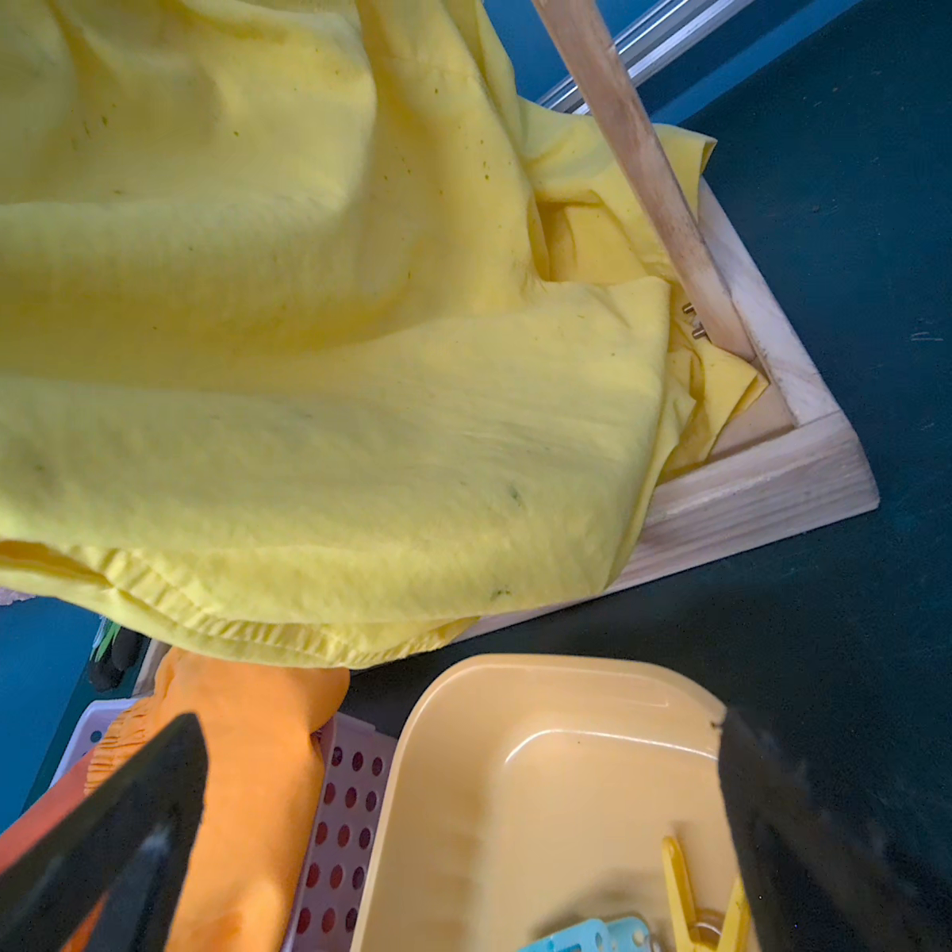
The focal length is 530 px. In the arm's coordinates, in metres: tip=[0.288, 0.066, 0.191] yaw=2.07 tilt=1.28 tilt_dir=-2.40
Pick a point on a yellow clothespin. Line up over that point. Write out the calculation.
Yellow clothespin: pixel (681, 900)
Spot straight below the gripper: (756, 866)
Gap right in the image ≈ -0.028 m
Gap up in the image ≈ -0.009 m
Image right, in the arm's axes = (cos(yaw), sin(yaw)) = (cos(2.07), sin(2.07)) = (-0.479, 0.878)
Image up, in the arm's axes = (-sin(yaw), cos(yaw)) = (-0.878, -0.479)
Move = gap right · image right + gap up · image up = -0.028 · (-0.479, 0.878) + (-0.009) · (-0.878, -0.479) = (0.021, -0.020) m
New position = tip + move = (0.288, 0.066) + (0.021, -0.020) = (0.309, 0.046) m
Length of the move = √(0.021² + (-0.020)²) = 0.029 m
Lined up to begin with (within 0.02 m)? 0.029 ≥ 0.02, so no
